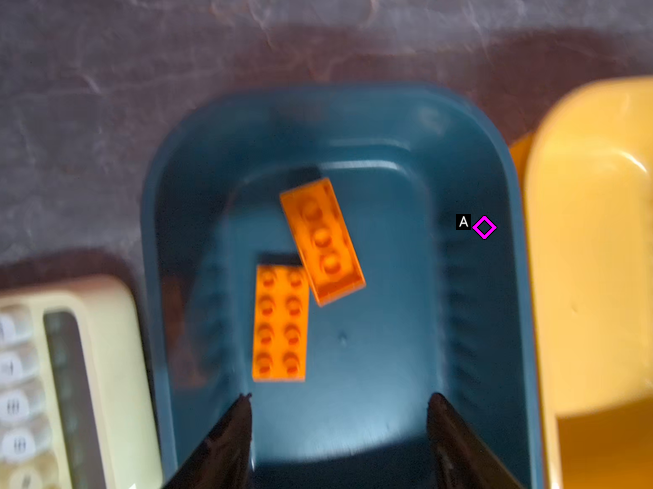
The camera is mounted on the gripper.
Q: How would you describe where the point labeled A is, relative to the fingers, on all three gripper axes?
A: right by 7.5 cm, then up by 3.2 cm, then forward by 7.3 cm
